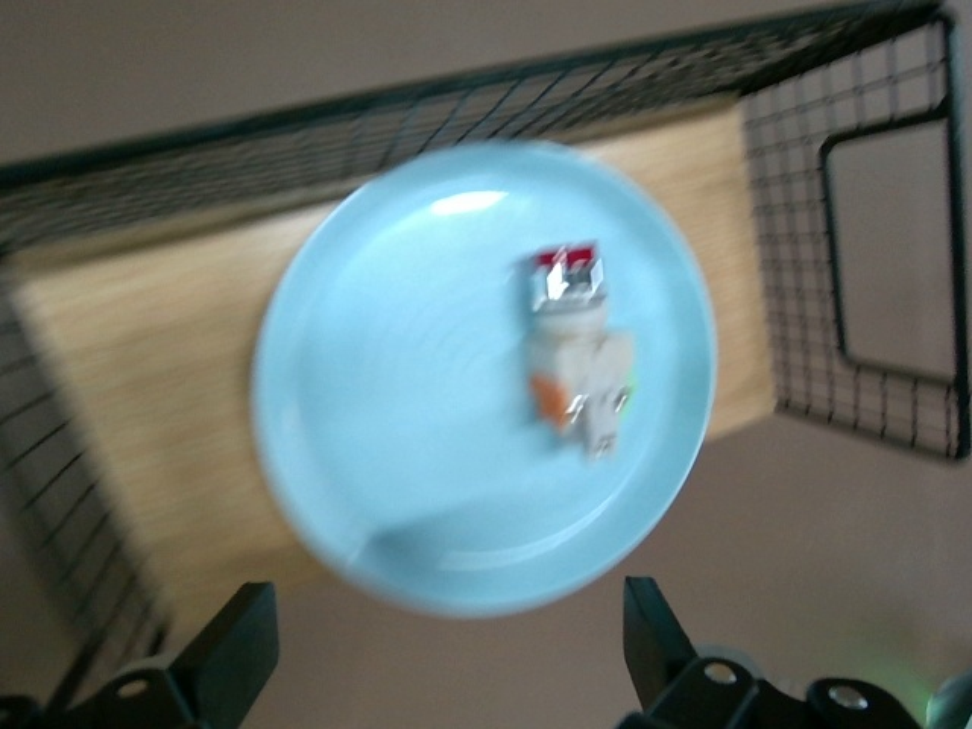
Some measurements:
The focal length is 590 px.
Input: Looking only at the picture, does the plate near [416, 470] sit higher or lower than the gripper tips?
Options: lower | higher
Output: higher
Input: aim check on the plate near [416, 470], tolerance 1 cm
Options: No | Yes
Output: No
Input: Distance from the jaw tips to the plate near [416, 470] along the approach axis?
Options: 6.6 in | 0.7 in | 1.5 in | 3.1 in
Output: 3.1 in
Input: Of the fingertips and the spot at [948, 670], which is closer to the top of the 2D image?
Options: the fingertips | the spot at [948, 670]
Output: the fingertips
